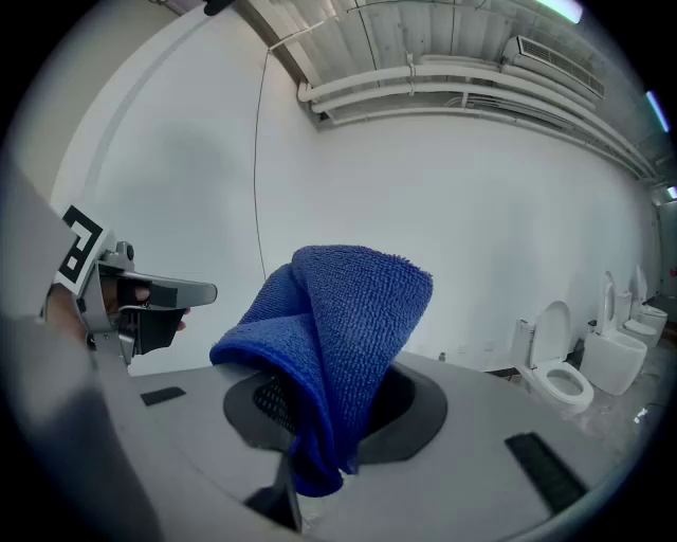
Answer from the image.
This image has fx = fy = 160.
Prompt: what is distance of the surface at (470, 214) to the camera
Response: 1.025 m

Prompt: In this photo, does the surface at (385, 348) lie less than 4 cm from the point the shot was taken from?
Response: No

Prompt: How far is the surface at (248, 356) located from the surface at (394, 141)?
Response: 1.687 m

